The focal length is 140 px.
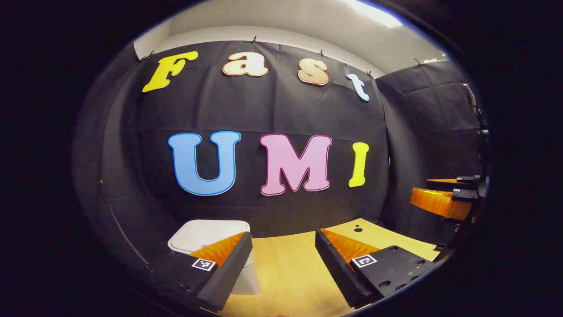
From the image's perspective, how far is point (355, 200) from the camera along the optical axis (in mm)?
792

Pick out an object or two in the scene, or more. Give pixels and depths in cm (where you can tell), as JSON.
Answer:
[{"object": "white bin", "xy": [211, 237], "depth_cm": 28.4}, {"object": "pale wooden table", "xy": [286, 273]}]

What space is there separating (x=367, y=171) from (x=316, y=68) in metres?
0.800

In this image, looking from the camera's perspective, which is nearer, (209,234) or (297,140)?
(209,234)

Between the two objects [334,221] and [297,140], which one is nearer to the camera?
[297,140]

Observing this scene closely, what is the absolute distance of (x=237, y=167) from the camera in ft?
1.949

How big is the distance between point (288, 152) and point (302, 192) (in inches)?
9.59

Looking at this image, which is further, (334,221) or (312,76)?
(334,221)

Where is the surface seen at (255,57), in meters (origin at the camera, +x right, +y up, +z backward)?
(-0.137, 0.646, -0.561)

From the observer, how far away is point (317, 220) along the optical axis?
75.2 centimetres

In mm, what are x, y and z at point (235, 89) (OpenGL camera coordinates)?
(-210, 387, -555)

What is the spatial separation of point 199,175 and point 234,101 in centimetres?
40.2

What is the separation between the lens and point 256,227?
0.662 metres

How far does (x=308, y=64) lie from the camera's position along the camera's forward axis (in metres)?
0.637

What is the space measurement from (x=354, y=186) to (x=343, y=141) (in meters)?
0.329

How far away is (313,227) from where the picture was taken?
759 millimetres

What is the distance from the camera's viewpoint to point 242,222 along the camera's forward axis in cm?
40.1

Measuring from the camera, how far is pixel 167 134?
470mm
